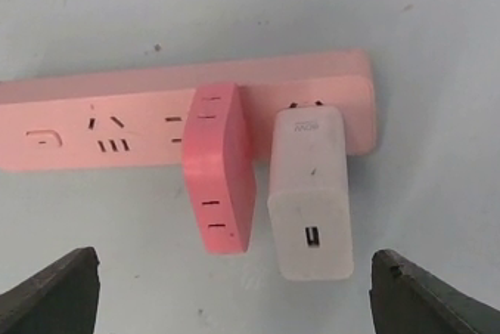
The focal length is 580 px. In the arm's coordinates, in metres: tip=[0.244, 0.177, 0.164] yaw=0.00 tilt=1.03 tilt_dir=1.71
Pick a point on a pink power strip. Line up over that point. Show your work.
Pink power strip: at (99, 120)
Where the gripper would land: (288, 262)
Gap right in the image ≈ -0.093 m
Gap up in the image ≈ 0.070 m
Image right, in the arm's axes = (cos(yaw), sin(yaw)) = (cos(0.00), sin(0.00)) = (1.000, 0.000)
Image up, in the arm's axes = (-sin(yaw), cos(yaw)) = (0.000, 1.000)
Move = gap right × image right + gap up × image up = -0.093 × (1.000, 0.000) + 0.070 × (0.000, 1.000) = (-0.093, 0.070) m
Goal = tip + move = (0.244, 0.177) + (-0.093, 0.070) = (0.151, 0.247) m
Length of the move = √((-0.093)² + 0.070²) = 0.116 m
Lined up before moving (within 0.02 m)? 0.116 ≥ 0.02, so no
